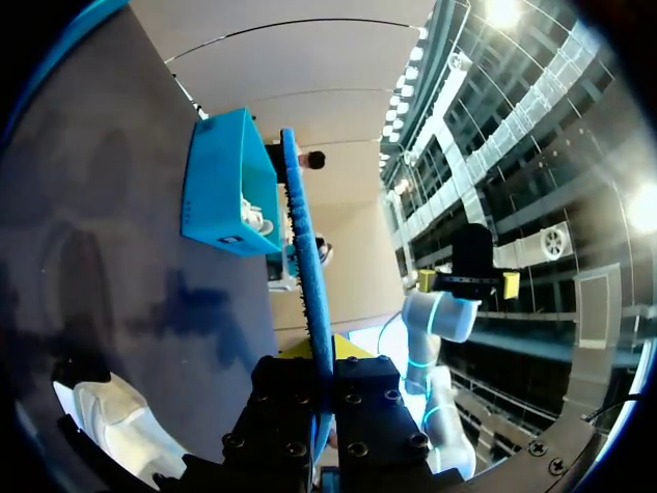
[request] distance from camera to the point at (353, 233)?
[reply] 2.68 m.
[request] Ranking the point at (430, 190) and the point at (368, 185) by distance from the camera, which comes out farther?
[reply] The point at (430, 190).
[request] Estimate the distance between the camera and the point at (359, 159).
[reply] 2.49 m.
